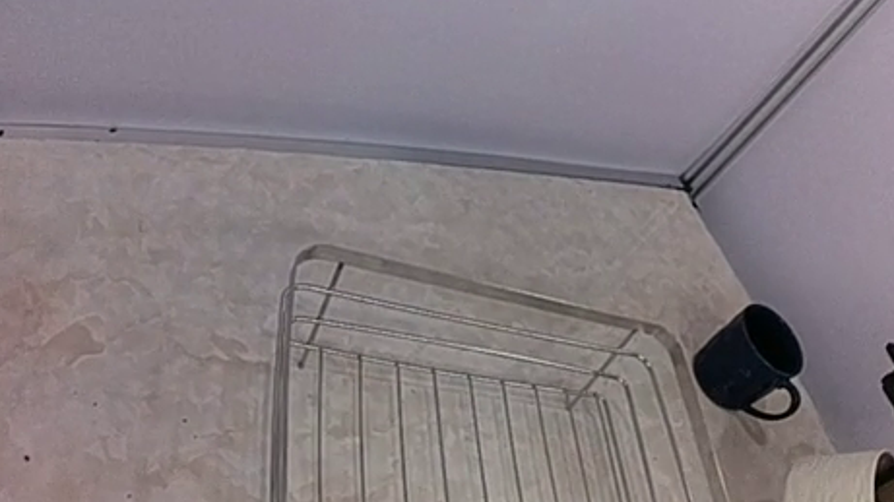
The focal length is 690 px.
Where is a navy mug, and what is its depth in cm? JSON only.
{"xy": [751, 359], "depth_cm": 65.9}
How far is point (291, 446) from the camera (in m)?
0.430
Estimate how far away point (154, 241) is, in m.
0.461
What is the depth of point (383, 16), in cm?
56.3
